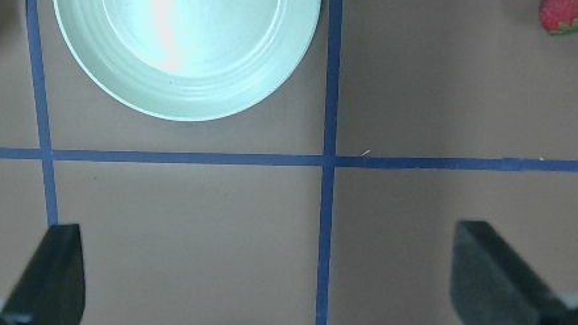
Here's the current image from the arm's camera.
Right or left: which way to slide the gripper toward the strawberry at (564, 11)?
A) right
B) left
A
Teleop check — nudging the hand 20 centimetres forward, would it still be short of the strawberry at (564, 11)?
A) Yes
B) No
A
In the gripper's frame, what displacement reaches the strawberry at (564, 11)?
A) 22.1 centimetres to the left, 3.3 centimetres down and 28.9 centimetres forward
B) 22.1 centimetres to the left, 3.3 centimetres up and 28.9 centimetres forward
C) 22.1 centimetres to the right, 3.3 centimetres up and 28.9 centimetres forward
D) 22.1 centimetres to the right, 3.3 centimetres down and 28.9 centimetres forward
C
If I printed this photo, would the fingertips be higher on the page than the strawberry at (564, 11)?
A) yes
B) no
B
